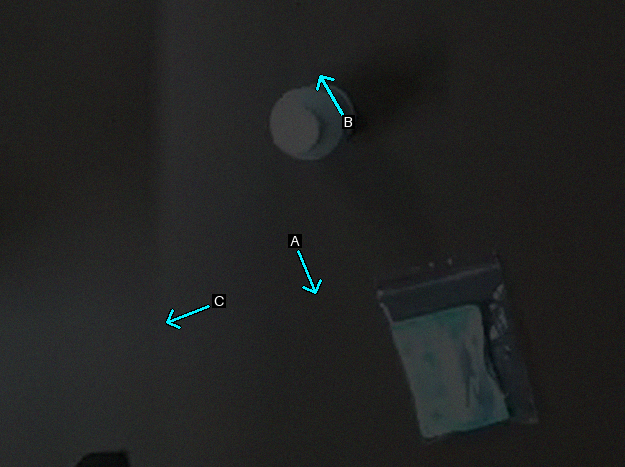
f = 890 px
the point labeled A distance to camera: 64 cm
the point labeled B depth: 61 cm
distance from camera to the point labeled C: 66 cm
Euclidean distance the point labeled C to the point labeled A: 11 cm
